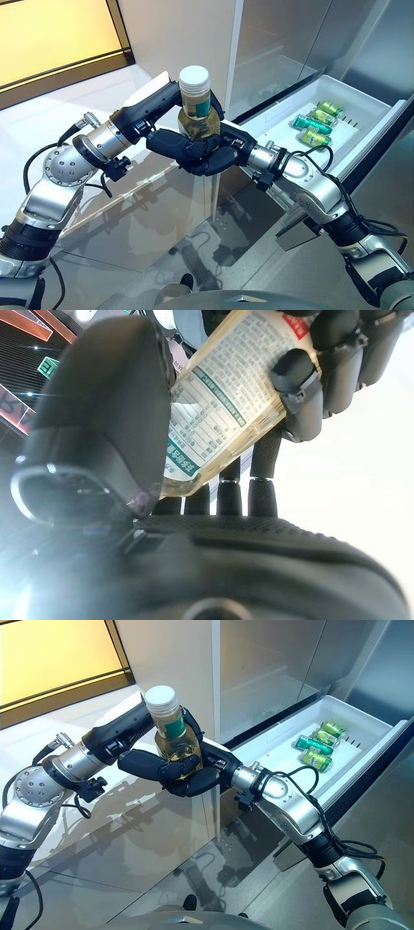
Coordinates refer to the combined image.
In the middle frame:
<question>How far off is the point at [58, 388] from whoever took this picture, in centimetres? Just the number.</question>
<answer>4.8</answer>
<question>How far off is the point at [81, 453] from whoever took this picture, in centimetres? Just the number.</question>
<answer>4.2</answer>
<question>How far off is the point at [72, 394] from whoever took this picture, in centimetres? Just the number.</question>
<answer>4.7</answer>
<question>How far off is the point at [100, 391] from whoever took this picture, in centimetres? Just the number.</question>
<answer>4.8</answer>
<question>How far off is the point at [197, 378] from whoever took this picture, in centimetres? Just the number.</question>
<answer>8.4</answer>
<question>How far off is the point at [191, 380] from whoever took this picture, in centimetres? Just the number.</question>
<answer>8.4</answer>
